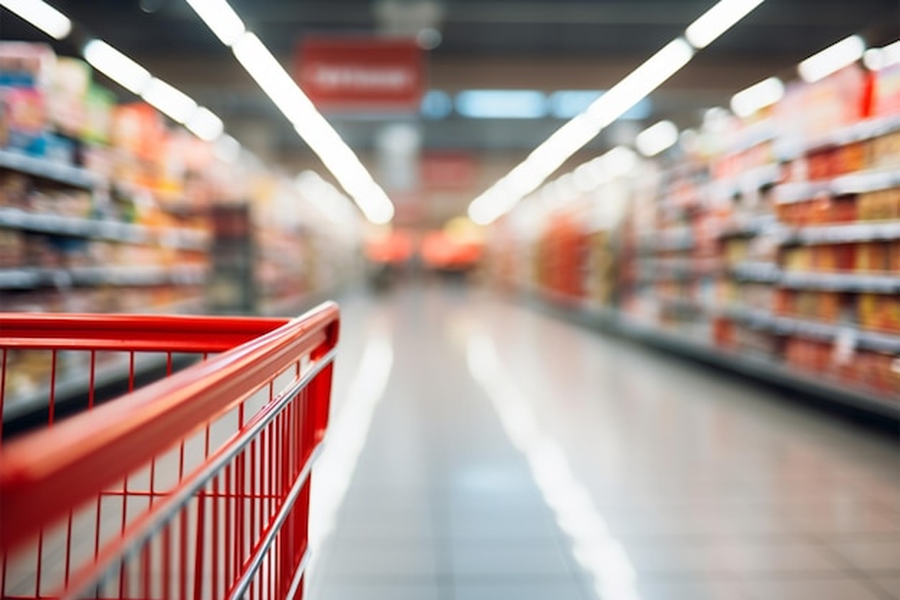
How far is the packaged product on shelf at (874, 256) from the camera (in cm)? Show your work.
Edge pixels: (854, 256), (889, 256)
Physical span ≈ 23.9 cm
Span in the image = 889 - 854 = 35 px
Focal length ≈ 730 px
Depth = focal length * physical span / span in the image = 730 * 23.9 / 35 = 498.5 cm
